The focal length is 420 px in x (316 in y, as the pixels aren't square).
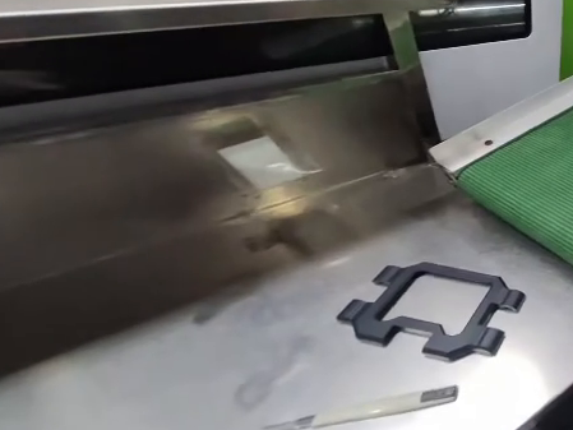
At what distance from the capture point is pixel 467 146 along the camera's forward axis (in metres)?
0.644

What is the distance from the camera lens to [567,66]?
77.6 cm

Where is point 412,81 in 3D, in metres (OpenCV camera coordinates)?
(0.149, -0.279, 0.702)

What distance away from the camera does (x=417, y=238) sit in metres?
0.667

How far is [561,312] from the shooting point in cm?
46.0

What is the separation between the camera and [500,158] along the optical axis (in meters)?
0.602

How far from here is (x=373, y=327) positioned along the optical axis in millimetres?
549

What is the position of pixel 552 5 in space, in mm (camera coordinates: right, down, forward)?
(395, -526, 672)

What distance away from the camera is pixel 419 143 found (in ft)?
2.654

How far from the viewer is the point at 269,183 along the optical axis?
0.800 meters

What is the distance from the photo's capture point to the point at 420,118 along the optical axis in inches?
29.89

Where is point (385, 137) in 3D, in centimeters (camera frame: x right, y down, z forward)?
(13.2, -18.2, 83.2)
